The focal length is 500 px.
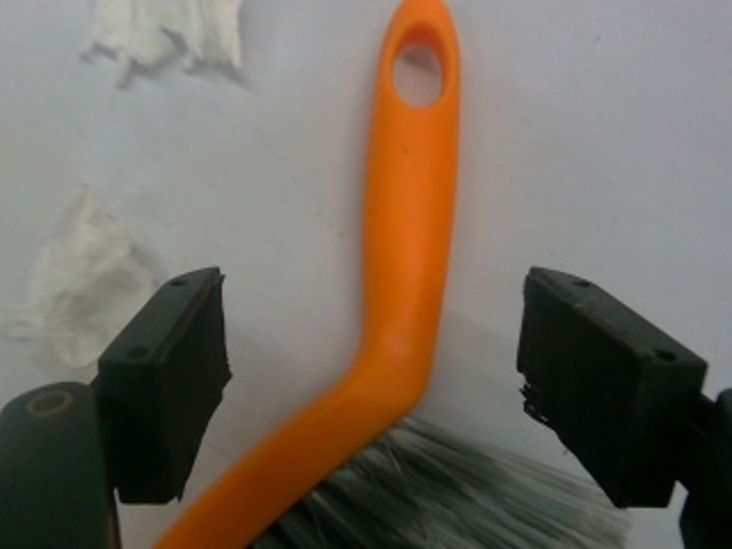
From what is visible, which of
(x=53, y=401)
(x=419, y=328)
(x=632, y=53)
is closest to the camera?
(x=53, y=401)

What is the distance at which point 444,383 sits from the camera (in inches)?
5.45

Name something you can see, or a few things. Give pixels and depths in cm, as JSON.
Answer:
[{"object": "orange handle", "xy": [410, 229], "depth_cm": 12.9}]

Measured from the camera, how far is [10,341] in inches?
5.44

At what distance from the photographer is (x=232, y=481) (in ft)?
0.411

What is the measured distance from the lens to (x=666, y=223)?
145mm

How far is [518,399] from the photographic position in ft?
0.453

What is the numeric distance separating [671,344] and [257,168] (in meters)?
0.112

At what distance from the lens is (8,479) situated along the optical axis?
5.1cm

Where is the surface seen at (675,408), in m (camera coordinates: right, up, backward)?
(0.042, -0.018, -0.070)

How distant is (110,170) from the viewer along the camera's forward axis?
0.476ft

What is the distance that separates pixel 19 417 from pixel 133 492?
0.061ft

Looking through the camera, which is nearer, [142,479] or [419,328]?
[142,479]

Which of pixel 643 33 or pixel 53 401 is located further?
pixel 643 33

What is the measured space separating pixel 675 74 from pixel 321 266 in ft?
0.387

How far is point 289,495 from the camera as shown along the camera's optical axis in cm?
12.4

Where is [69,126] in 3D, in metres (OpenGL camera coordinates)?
(-0.092, 0.046, -0.147)

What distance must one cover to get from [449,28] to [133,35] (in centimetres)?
9.5
